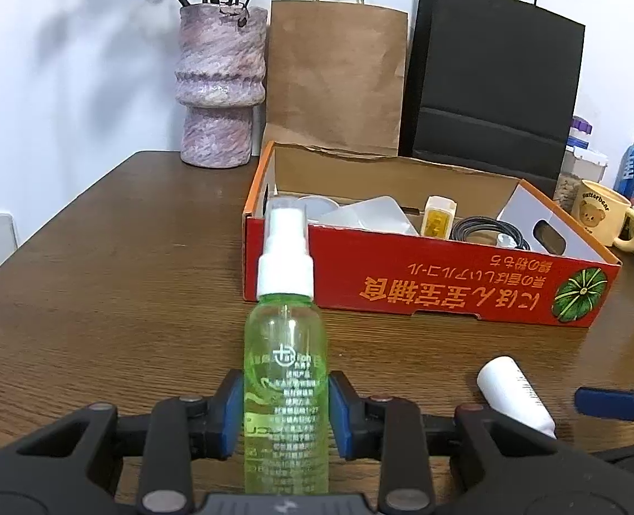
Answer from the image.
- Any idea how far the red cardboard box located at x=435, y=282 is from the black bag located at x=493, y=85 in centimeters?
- 38.6 cm
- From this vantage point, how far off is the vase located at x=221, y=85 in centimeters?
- 51.4 cm
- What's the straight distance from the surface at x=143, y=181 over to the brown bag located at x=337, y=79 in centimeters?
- 31.1 cm
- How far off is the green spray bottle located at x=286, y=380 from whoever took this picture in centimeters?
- 13.0 cm
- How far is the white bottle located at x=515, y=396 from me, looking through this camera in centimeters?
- 21.3 cm
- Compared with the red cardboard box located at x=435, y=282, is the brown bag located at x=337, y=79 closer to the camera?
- no
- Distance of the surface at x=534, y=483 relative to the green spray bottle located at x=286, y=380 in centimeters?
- 8.7 cm
